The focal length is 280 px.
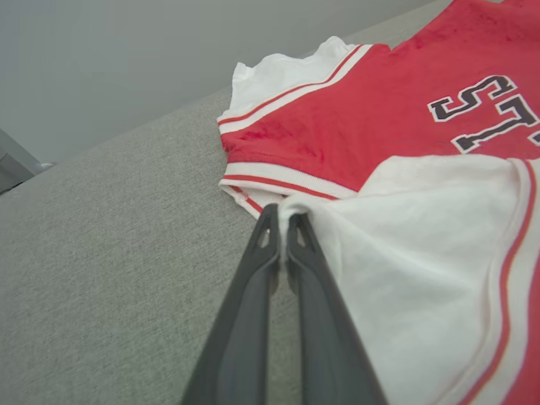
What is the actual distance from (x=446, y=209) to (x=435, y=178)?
27mm

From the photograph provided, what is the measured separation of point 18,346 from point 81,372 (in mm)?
55

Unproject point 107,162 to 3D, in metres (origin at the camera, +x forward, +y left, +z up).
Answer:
(0.257, 0.153, 0.038)

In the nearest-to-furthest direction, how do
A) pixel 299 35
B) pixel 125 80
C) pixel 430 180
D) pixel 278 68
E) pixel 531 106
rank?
pixel 430 180, pixel 531 106, pixel 278 68, pixel 125 80, pixel 299 35

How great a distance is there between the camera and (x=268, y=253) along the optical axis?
81mm

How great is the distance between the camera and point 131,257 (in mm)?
177

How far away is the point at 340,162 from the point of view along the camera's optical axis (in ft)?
0.578

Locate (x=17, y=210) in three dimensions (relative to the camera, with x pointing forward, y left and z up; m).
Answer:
(0.251, 0.238, -0.007)

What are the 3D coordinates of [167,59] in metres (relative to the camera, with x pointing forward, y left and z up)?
(0.461, 0.176, 0.247)

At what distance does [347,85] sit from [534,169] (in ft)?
0.470

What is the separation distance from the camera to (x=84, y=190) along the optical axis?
23.6 centimetres

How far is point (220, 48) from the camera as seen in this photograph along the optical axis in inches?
18.77

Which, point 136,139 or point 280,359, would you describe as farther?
point 136,139

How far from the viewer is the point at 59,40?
1.272 ft

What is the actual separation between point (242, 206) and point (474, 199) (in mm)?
126

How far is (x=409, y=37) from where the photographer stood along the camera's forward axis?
0.814 ft

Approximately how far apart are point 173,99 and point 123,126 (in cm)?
11.0

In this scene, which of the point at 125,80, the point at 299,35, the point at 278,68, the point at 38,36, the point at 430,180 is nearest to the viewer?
the point at 430,180

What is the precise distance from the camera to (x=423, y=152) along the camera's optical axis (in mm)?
170

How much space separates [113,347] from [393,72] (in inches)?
10.87

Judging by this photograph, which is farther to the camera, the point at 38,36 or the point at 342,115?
the point at 38,36

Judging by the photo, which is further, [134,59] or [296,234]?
[134,59]

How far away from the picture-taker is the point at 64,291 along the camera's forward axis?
17.4 cm
